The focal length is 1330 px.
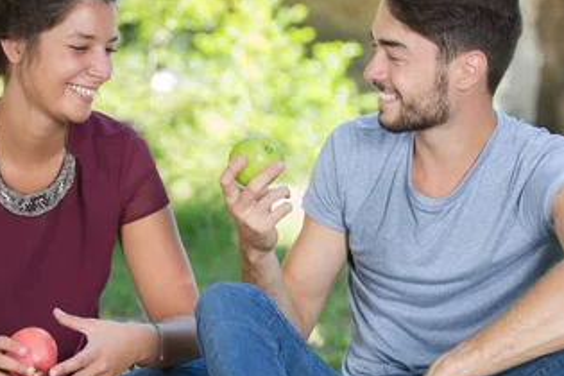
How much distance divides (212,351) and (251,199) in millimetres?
416

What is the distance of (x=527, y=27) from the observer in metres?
15.7

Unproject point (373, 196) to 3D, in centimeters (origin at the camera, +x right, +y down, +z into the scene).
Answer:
(22, 2, 330)

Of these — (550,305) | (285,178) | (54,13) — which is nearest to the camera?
(550,305)

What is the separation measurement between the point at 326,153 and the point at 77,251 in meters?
0.68

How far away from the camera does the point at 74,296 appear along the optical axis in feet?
11.0

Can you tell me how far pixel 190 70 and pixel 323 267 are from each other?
7.43m

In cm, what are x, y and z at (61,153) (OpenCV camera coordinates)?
(-57, -9, 341)

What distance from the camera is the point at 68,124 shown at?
3.45 metres

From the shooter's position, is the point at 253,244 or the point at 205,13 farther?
the point at 205,13

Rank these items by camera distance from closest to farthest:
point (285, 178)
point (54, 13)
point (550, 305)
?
point (550, 305) → point (54, 13) → point (285, 178)

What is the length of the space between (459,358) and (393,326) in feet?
1.68

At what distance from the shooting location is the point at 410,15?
319 centimetres

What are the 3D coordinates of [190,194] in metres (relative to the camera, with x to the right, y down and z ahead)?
(-0.63, 0.04, 9.23)

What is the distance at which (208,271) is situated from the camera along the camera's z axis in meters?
7.57

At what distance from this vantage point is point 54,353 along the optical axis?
2.96 m

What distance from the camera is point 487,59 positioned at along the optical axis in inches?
127

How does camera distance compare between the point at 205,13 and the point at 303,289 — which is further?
the point at 205,13

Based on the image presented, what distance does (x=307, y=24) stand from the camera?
55.7 feet

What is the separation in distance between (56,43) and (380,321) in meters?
1.05

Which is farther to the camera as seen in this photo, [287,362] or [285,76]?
[285,76]

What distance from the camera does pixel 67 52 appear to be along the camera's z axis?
3.30 m

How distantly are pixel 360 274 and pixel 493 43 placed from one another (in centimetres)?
65
